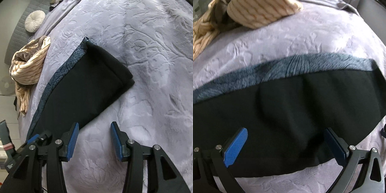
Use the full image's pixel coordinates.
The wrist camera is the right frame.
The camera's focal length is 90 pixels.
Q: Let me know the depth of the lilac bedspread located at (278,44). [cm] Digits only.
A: 15.3
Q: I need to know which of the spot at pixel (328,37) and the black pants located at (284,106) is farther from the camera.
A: spot at pixel (328,37)
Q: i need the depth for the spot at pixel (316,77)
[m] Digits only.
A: 0.141
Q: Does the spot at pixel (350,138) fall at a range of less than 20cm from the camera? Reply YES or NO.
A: YES
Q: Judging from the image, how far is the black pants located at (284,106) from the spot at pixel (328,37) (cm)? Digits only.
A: 17.3
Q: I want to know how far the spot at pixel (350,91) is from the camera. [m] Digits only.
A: 0.132
